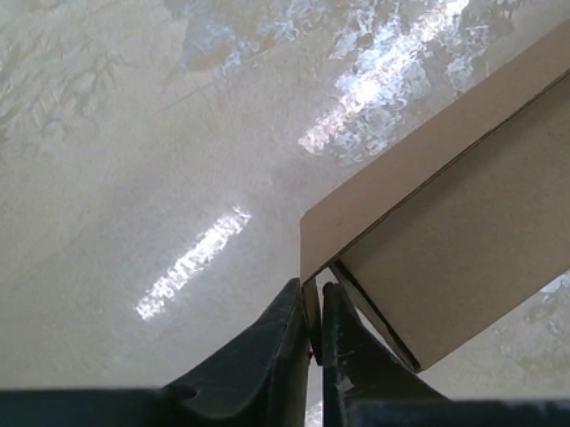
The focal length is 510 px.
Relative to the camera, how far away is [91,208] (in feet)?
0.843

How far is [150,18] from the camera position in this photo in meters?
0.249

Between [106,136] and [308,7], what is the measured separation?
0.114m

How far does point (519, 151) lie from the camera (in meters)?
0.145

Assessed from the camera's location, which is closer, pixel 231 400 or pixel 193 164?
pixel 231 400

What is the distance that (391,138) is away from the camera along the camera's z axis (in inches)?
9.20

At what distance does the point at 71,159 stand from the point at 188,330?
0.327 feet

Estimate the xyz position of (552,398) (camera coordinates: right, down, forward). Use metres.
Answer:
(0.125, 0.087, 0.226)

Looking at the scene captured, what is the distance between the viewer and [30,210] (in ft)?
0.859

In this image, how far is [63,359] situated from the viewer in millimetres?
262

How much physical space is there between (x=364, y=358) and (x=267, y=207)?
0.526ft

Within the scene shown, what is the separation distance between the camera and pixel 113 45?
0.252 metres

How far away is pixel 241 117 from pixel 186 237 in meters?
0.063

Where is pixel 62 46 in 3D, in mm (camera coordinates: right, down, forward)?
(-106, -80, 256)

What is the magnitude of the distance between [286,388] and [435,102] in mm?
176

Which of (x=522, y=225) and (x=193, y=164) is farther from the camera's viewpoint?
(x=193, y=164)

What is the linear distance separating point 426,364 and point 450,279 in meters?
0.026

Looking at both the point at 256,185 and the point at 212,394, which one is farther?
the point at 256,185

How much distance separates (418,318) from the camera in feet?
0.490

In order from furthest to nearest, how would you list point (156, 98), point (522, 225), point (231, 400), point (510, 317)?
point (156, 98), point (510, 317), point (522, 225), point (231, 400)

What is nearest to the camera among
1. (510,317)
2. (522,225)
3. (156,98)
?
(522,225)

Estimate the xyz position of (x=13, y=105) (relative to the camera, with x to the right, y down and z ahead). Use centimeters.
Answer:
(-13.0, -5.2, 26.1)

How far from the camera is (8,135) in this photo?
0.262 metres
